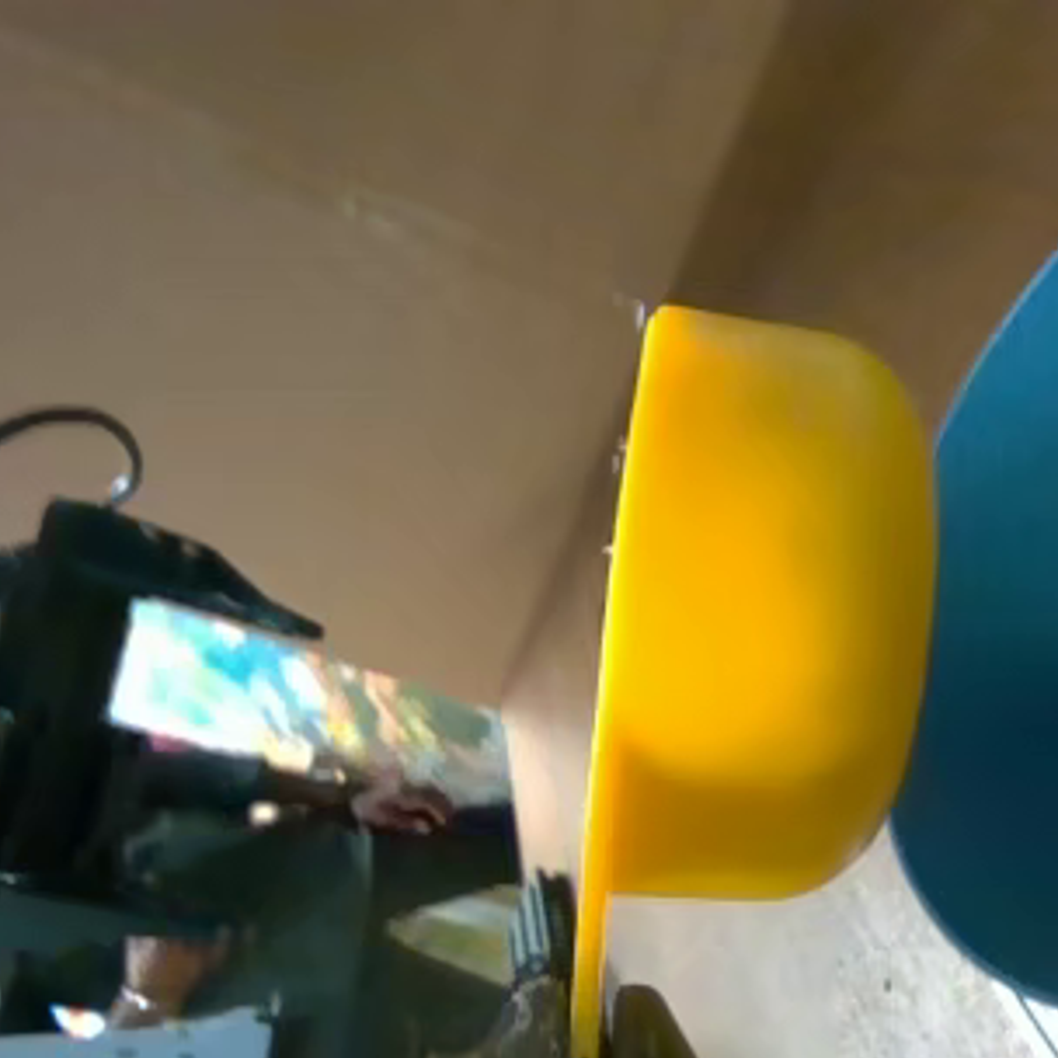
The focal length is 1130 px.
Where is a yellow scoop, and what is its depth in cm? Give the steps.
Pixel: (777, 527)
Edge pixels: (598, 685), (913, 718)
Span in pixels = √((913 − 598)² + (718 − 685)²) = 317 px
Real span ≈ 3.1 cm
Depth = focal length × real span / span in pixels = 1130 × 3.1 / 317 = 11.1 cm
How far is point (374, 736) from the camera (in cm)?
284.9
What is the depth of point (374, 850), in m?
1.132
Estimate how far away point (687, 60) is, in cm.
88.6
